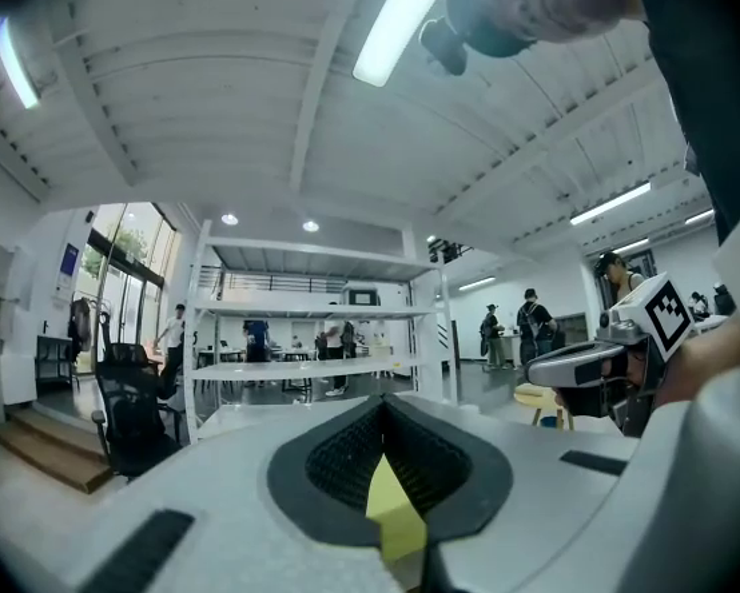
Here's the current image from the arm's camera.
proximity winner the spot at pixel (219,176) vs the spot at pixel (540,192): the spot at pixel (219,176)
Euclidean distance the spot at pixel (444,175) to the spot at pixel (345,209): 1.16 m
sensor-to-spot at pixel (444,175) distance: 1.96 m
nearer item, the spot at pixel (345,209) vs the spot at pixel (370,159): the spot at pixel (370,159)
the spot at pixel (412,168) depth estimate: 1.89 m
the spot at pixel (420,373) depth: 2.10 m
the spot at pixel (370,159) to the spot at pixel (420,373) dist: 2.28 m
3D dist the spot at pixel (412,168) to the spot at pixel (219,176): 2.06 m
